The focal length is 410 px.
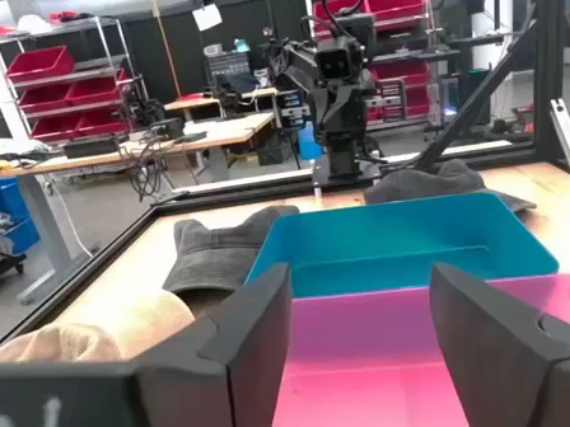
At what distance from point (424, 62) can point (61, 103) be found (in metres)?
3.142

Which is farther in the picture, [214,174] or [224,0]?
[224,0]

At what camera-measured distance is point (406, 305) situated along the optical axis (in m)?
0.312

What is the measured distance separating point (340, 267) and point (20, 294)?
306.5cm

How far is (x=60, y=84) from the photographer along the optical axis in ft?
12.466

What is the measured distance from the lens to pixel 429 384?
30.7 centimetres

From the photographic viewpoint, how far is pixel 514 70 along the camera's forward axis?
2.297 feet

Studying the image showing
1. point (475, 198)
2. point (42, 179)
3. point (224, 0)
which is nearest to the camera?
point (475, 198)

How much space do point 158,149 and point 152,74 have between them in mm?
2218

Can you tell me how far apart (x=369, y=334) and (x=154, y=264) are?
394 mm

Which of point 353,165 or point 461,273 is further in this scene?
point 353,165

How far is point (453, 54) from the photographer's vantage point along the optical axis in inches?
129.77

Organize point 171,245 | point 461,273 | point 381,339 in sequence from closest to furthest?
point 461,273 → point 381,339 → point 171,245

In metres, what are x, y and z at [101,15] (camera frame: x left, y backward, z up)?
(1.731, -4.065, 1.878)

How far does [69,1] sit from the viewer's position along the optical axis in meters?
4.283

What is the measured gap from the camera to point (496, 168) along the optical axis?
29.20 inches

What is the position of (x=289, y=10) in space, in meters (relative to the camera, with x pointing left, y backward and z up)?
(-0.050, -3.824, 1.885)

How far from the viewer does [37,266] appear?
130.48 inches

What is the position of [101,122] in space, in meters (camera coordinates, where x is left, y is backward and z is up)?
(1.592, -3.756, 0.795)

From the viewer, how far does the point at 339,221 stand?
1.606 ft

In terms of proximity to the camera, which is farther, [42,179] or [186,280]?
[42,179]

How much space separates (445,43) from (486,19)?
453 mm

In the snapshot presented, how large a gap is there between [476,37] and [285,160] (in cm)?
193.1
